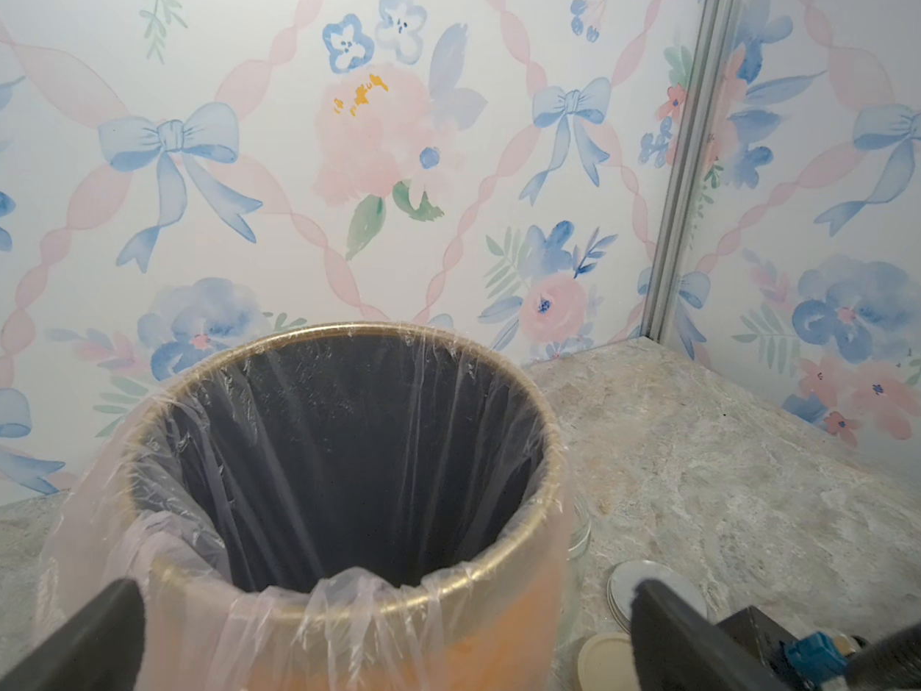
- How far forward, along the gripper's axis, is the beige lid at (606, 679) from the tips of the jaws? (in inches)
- Moving straight along its axis, the tool tip reaches the level of the beige lid at (606, 679) after 6.4in.
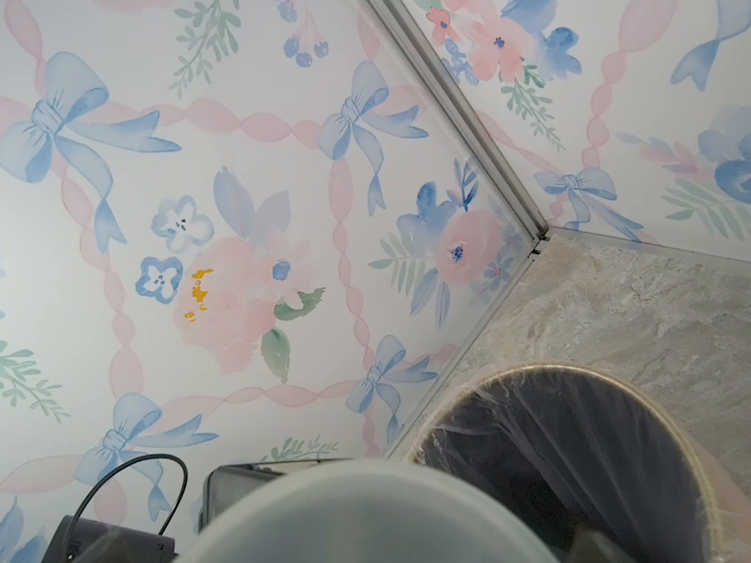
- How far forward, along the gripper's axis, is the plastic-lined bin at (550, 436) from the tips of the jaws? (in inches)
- Moving straight along its axis, the tool tip reaches the level of the plastic-lined bin at (550, 436) after 9.2in.
